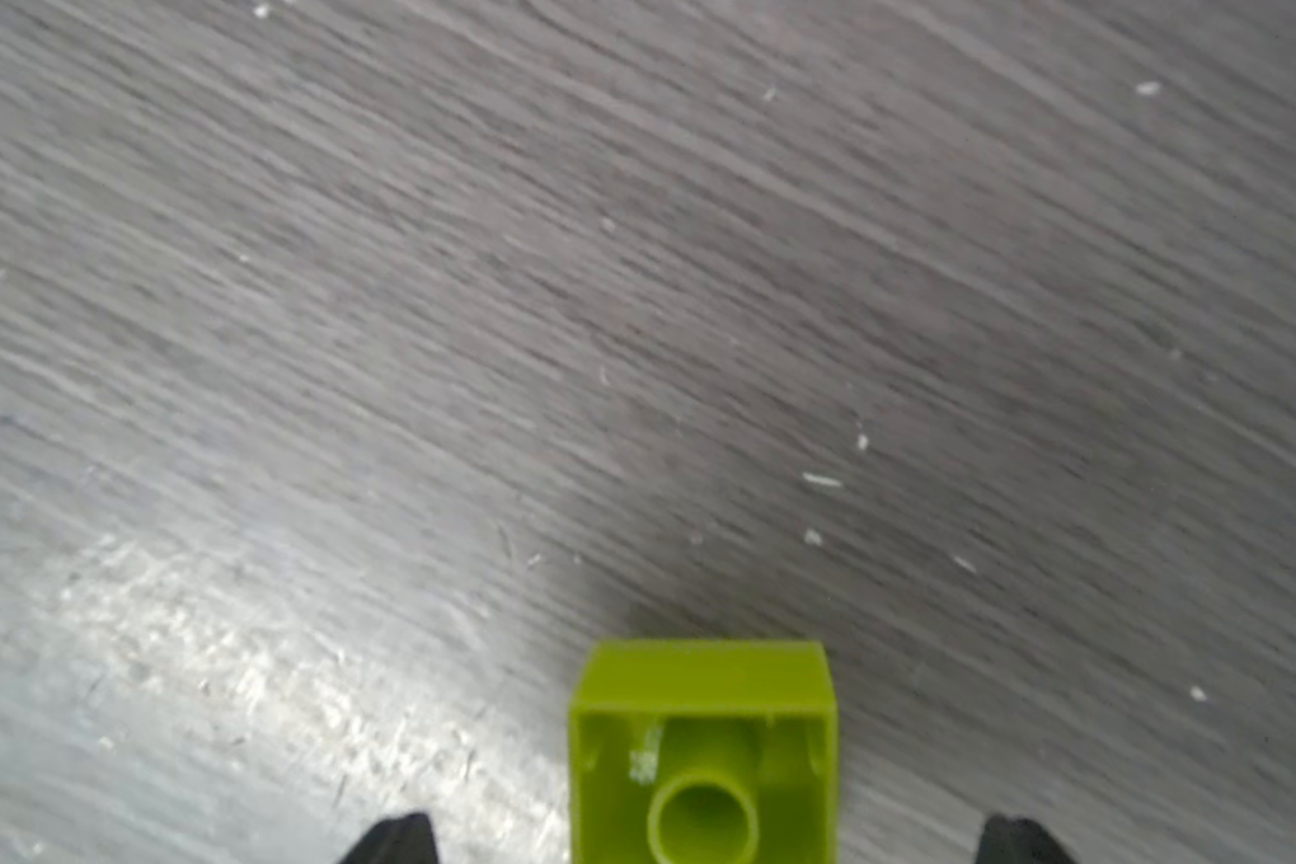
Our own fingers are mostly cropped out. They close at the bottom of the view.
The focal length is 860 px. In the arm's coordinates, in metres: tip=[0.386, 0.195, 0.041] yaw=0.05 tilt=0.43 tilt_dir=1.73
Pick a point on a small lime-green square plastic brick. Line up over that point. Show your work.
Small lime-green square plastic brick: pixel (703, 723)
Going straight down, the gripper lands at: (734, 830)
Offset right in the image ≈ -0.004 m
Offset up in the image ≈ 0.010 m
Image right, in the arm's axes = (cos(yaw), sin(yaw)) = (cos(0.05), sin(0.05)) = (0.999, 0.050)
Image up, in the arm's axes = (-sin(yaw), cos(yaw)) = (-0.050, 0.999)
Move = offset right · image right + offset up · image up = -0.004 · (0.999, 0.050) + 0.010 · (-0.050, 0.999) = (-0.004, 0.010) m
Target = tip + move = (0.386, 0.195) + (-0.004, 0.010) = (0.382, 0.205) m
Distance to move = √((-0.004)² + 0.010²) = 0.011 m
Lined up already (within 0.02 m)? 0.011 < 0.02, so yes
